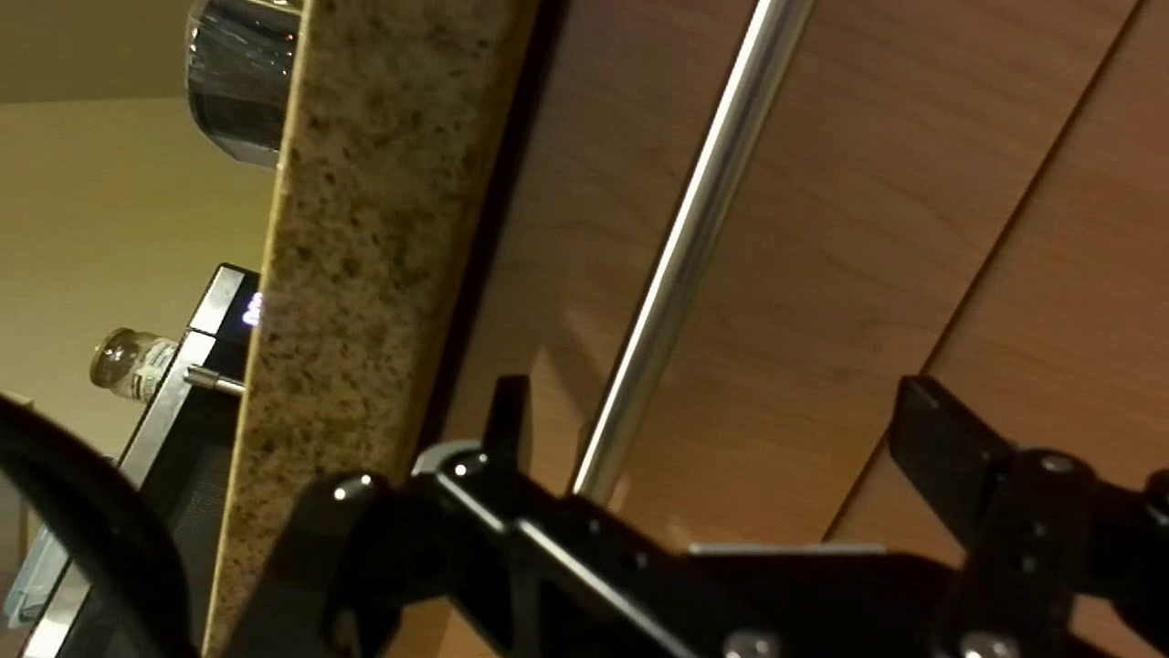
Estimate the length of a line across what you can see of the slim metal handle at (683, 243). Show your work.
Real size ≈ 1.1 cm
Endpoints: (666, 236), (711, 254)
Size in pixels = √((711 - 666)² + (254 - 236)²) = 48 px
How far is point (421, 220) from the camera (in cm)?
14.5
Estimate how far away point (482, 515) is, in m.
0.102
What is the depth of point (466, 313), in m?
0.186
